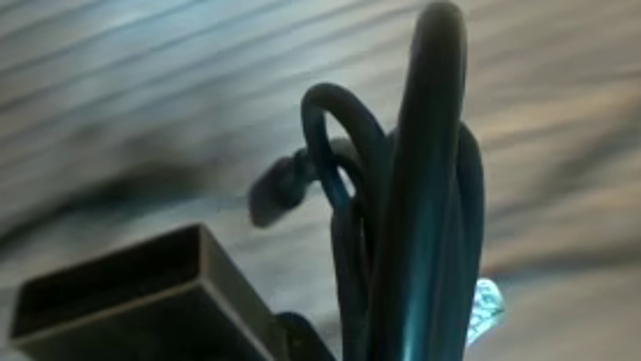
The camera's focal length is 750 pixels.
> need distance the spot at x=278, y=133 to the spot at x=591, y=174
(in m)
0.11 meters
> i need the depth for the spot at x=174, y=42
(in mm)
200 millimeters
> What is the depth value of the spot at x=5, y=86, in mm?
189 millimeters
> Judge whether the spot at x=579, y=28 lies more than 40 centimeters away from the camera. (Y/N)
N
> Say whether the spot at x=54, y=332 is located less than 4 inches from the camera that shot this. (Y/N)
Y
